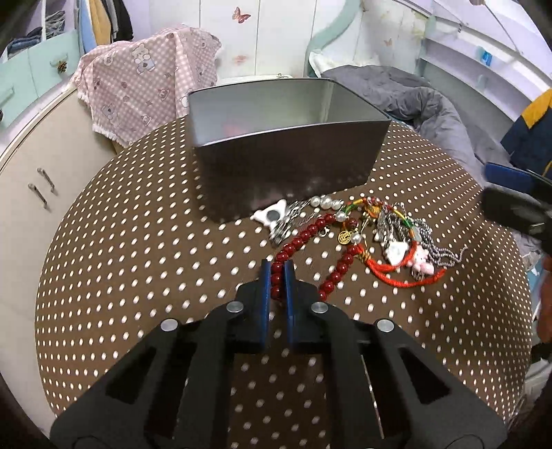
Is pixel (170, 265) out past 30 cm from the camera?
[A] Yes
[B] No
B
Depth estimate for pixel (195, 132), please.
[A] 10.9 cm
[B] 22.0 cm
A
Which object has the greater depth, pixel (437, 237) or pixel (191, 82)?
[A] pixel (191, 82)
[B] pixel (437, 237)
A
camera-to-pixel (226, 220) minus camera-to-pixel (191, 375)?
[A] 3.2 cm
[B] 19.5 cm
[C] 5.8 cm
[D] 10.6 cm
D
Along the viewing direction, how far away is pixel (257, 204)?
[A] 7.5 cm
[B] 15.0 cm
B
